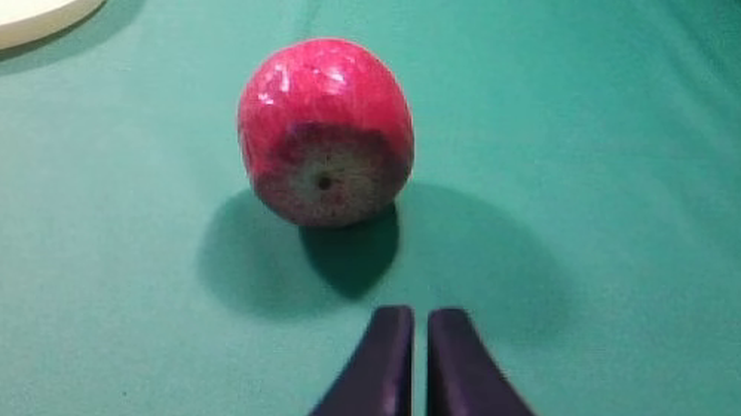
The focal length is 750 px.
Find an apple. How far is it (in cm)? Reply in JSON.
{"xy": [324, 121], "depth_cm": 29.7}
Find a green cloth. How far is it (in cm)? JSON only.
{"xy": [648, 196], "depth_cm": 37.2}
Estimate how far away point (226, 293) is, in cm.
31.3
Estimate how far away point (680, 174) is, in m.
0.388
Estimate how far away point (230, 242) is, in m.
0.336
